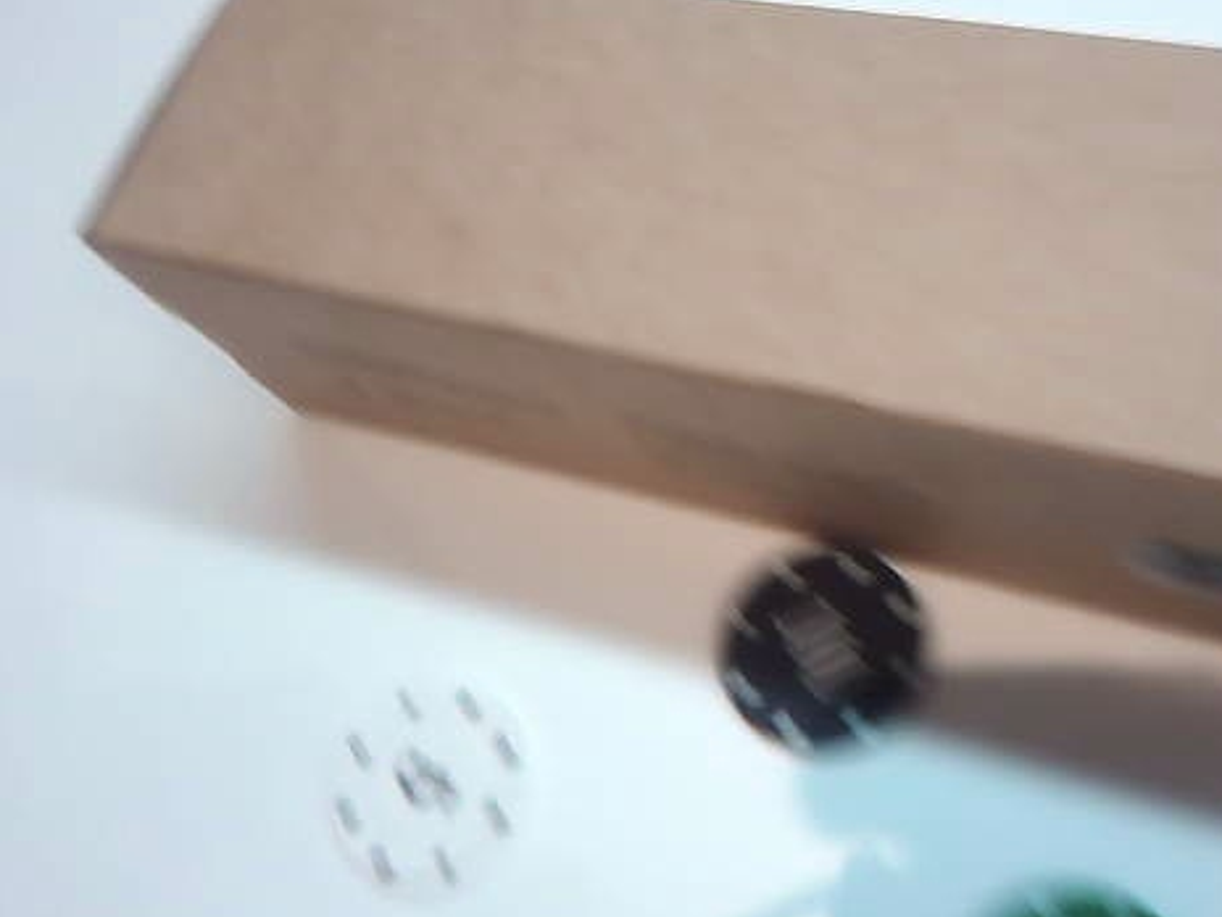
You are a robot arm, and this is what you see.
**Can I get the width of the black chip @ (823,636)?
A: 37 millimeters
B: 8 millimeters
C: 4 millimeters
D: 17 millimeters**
A: 37 millimeters

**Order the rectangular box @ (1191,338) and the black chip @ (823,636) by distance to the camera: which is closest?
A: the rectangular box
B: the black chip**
A: the rectangular box

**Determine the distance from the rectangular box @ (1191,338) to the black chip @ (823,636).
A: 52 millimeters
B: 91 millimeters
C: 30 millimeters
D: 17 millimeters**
B: 91 millimeters

